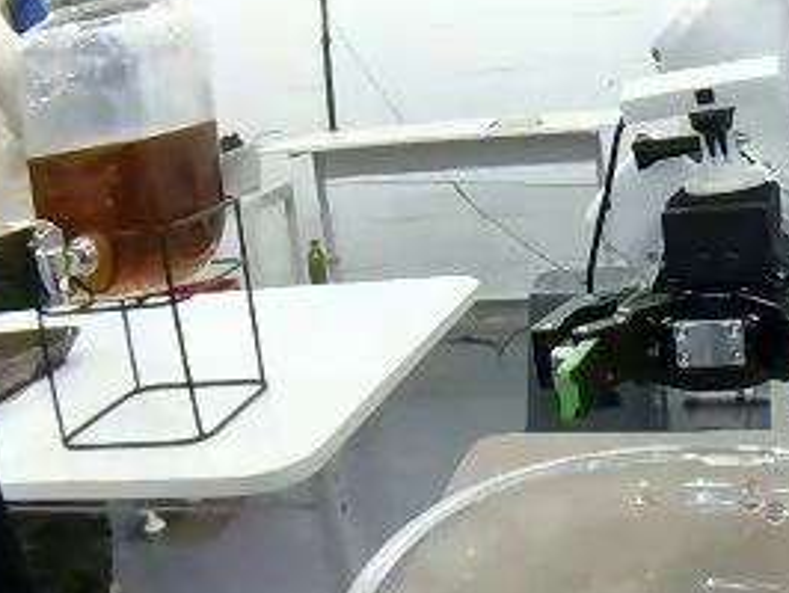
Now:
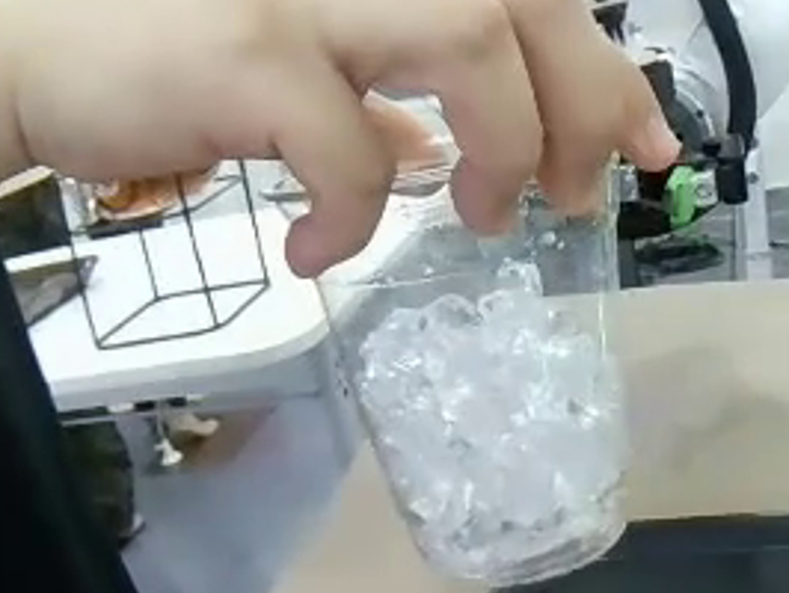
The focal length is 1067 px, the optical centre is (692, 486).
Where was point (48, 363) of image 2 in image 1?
[7, 464]
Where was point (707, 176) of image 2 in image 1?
out of view
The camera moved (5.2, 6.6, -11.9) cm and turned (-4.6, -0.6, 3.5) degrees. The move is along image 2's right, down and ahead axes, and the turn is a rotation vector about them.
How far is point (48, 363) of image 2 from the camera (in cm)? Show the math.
Same point in image 1: (7, 464)
Lens distortion: too large to triangulate
Estimated depth ≈ 88.2 cm
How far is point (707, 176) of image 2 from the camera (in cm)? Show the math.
Same point in image 1: out of view, so can't triangulate
Estimated depth ≈ 53.5 cm
